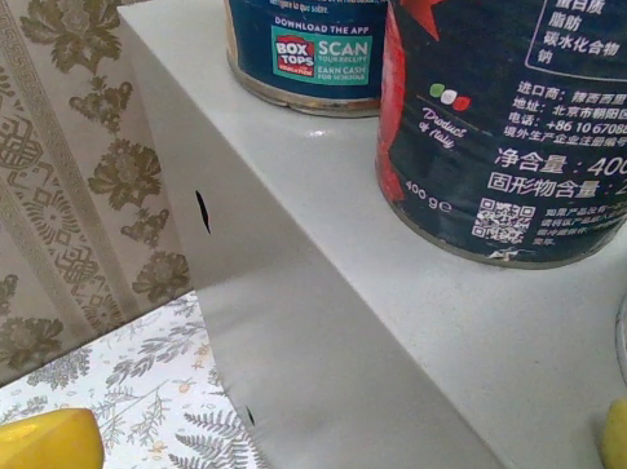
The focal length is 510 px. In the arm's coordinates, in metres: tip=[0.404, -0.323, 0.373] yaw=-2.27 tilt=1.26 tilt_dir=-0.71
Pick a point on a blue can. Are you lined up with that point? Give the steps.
Blue can: at (551, 60)
Where the gripper would land if lowered vertically: (350, 436)
Offset right in the picture ≈ 0.034 m
Offset up in the picture ≈ 0.042 m
Picture right, in the arm's axes = (cos(yaw), sin(yaw)) = (cos(-2.27), sin(-2.27)) = (-0.644, -0.765)
Picture up, in the arm's axes = (-sin(yaw), cos(yaw)) = (0.765, -0.644)
Move = offset right × picture right + offset up × picture up = 0.034 × (-0.644, -0.765) + 0.042 × (0.765, -0.644) = (0.010, -0.053) m
Target = tip + move = (0.404, -0.323) + (0.010, -0.053) = (0.414, -0.376) m
Length of the move = √(0.010² + (-0.053)²) = 0.054 m
Lined up (within 0.02 m)? 0.054 ≥ 0.02, so no
